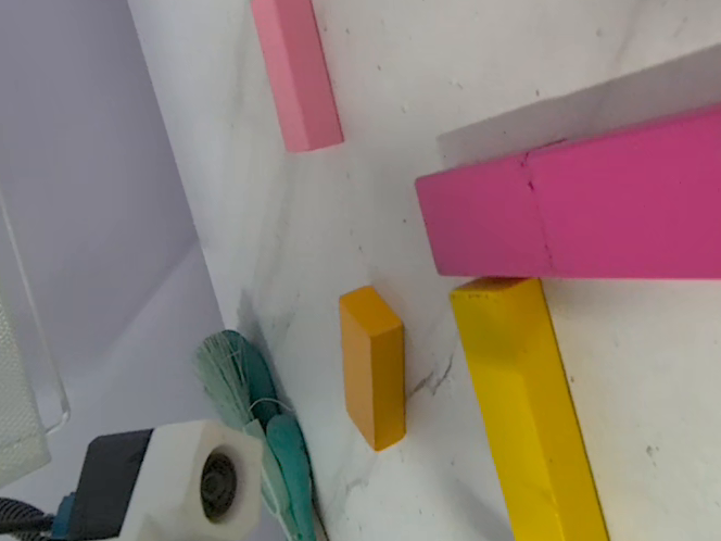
camera range to the point at column 444, row 404 = 11.5 in
distance camera to the point at column 652, row 448 = 7.1 in
nearer the camera, the point at column 401, row 268 or the point at column 521, row 490 = the point at column 521, row 490
sensor-to-point at column 547, row 92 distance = 6.9 in
closer to camera (the point at column 255, row 325 vs the point at column 207, row 464) = the point at column 207, row 464
measured distance the point at column 521, row 490 to the point at column 444, row 404 = 2.9 in
